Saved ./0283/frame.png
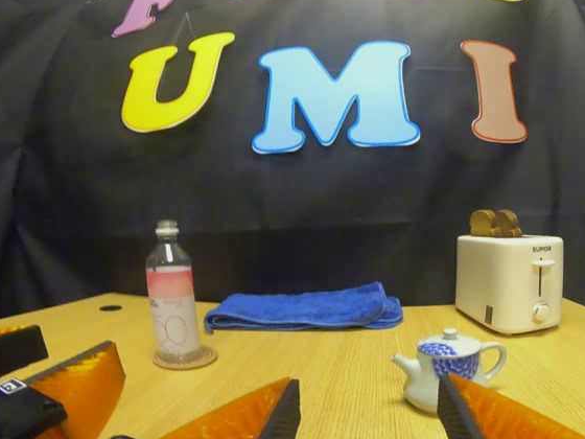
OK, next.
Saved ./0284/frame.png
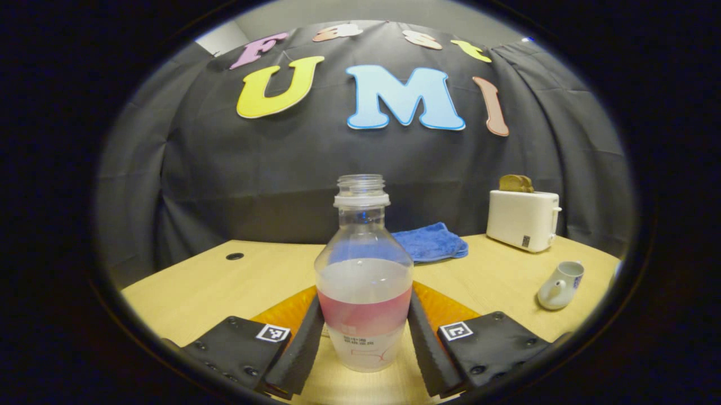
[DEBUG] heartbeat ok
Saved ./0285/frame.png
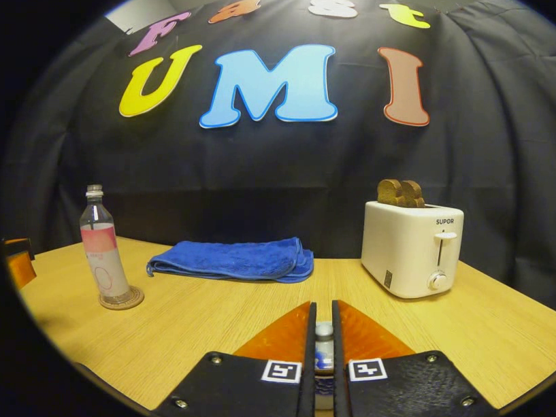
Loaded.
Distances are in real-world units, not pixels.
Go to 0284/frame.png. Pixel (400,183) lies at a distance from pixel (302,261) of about 14.7 inches.
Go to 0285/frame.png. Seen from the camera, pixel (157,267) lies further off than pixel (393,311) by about 6.4 inches.
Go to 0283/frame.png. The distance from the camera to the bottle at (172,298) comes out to 15.1 inches.
